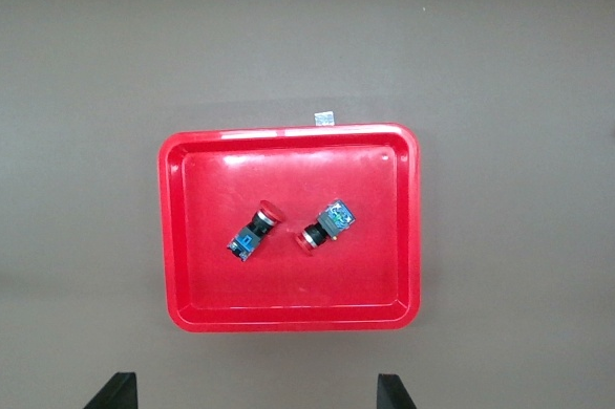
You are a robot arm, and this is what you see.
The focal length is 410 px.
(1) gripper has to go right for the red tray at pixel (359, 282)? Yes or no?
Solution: yes
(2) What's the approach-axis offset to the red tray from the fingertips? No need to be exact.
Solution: ~39 cm
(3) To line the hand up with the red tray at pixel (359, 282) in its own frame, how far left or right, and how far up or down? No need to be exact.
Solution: 11 cm to the right, 4 cm down
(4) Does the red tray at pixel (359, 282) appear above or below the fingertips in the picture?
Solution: above
